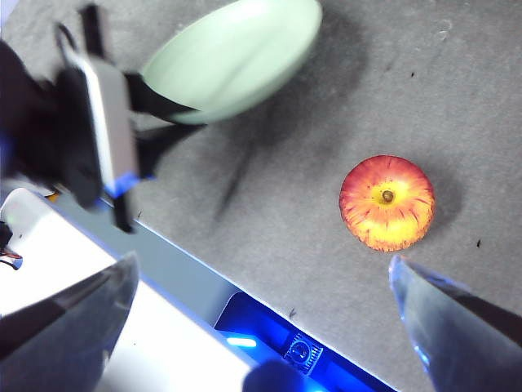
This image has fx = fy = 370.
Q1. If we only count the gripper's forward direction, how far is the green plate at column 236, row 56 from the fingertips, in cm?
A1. 27.2 centimeters more.

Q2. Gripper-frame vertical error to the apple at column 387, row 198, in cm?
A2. In the gripper's own frame, the vertical correction needed to align with the apple at column 387, row 198 is 2.7 centimeters down.

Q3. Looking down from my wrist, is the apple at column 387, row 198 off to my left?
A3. no

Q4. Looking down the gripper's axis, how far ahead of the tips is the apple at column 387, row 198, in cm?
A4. The apple at column 387, row 198: 13.4 centimeters.

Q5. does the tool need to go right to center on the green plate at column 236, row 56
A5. no

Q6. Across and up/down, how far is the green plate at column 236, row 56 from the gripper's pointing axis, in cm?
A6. Move the gripper 2.9 centimeters to the left and 6.8 centimeters up.

